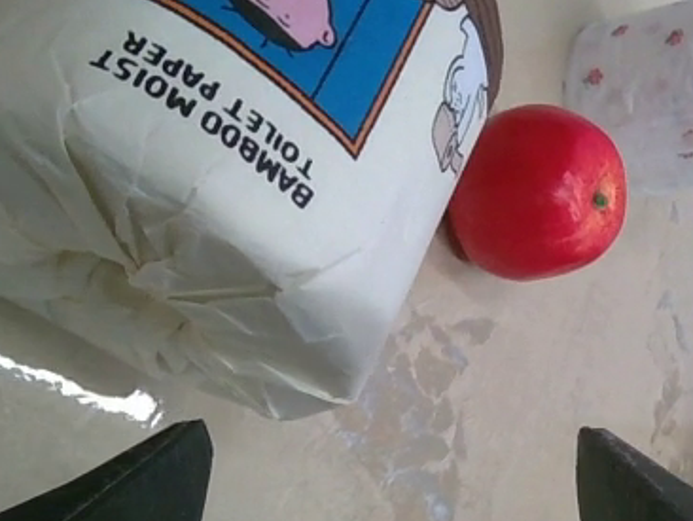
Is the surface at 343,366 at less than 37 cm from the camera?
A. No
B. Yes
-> B
